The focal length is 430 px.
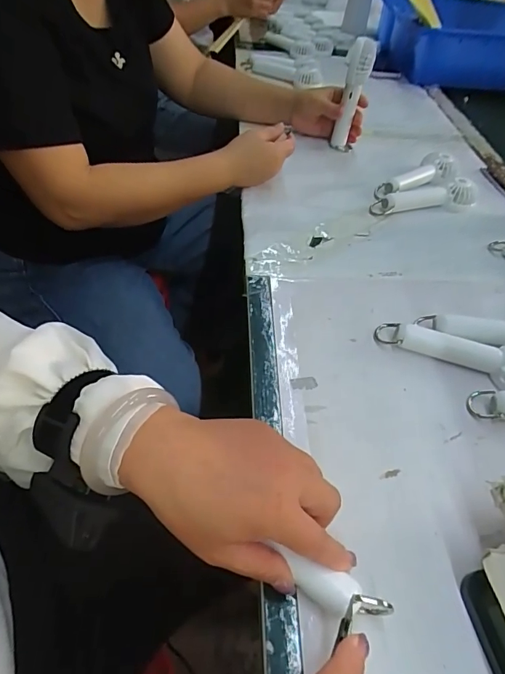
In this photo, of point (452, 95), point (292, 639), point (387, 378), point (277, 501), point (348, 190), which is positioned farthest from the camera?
point (452, 95)

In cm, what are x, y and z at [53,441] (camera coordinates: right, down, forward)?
(-12.4, 6.5, 27.0)

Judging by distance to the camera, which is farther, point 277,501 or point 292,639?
point 292,639

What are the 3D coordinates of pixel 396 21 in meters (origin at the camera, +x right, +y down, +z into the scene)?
(0.331, -0.726, 1.000)

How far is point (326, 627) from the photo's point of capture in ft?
0.90

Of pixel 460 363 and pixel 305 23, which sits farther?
pixel 305 23

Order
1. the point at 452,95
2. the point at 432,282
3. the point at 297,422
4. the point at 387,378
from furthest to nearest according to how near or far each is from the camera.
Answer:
the point at 452,95 → the point at 432,282 → the point at 387,378 → the point at 297,422

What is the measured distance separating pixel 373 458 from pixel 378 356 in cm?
11.1

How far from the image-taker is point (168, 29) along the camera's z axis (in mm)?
697

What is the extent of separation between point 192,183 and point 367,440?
363mm

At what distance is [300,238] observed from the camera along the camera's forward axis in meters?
0.53

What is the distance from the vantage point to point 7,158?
464 millimetres

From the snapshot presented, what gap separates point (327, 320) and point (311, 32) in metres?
0.97

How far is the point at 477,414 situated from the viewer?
38.3cm

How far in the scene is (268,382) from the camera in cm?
39.0

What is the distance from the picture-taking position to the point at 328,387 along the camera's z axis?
391mm

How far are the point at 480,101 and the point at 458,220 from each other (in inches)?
21.34

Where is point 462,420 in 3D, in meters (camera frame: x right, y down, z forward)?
(0.184, 0.073, 0.381)

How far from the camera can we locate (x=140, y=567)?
14.73 inches

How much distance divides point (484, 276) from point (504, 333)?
0.13 meters

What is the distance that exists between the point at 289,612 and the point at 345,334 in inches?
9.83

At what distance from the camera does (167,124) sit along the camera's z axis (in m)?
1.09

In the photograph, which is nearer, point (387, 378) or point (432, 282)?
point (387, 378)
